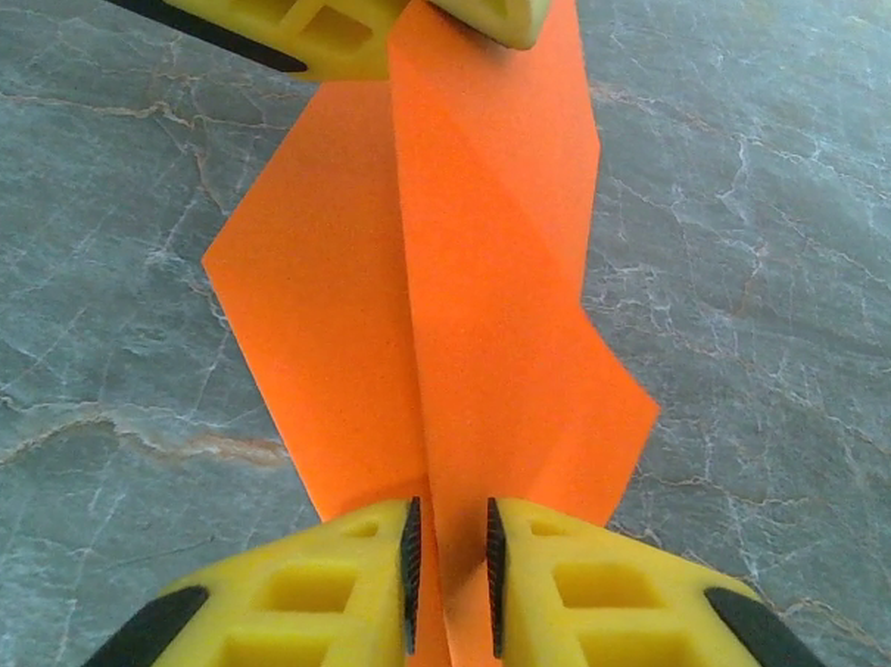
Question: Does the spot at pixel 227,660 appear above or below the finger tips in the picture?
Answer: Below

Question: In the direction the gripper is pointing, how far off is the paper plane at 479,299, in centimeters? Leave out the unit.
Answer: 2.1

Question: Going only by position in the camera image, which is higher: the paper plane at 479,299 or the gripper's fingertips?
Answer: The paper plane at 479,299

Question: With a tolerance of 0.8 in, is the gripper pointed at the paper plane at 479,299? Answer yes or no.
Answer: No

